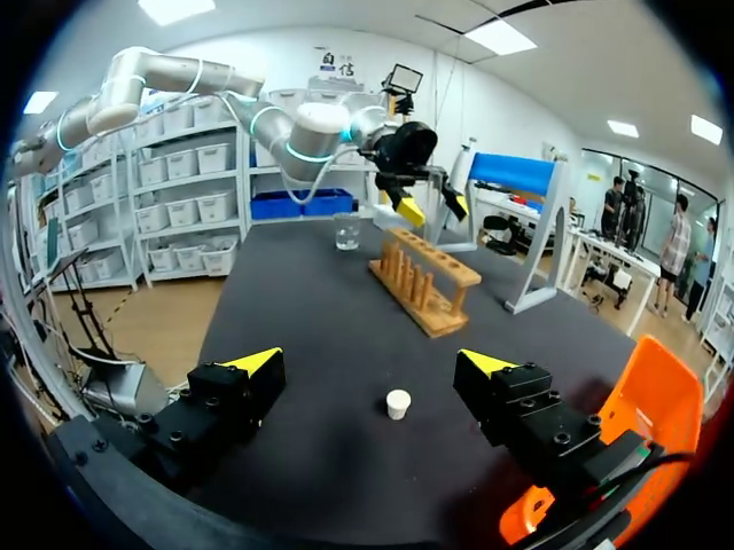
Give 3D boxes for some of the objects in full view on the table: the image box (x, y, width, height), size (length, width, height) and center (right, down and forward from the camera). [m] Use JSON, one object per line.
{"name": "white rubber stopper", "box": [386, 390, 26, 31], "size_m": [0.020, 0.020, 0.028], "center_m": [0.028, 0.125, 0.199]}

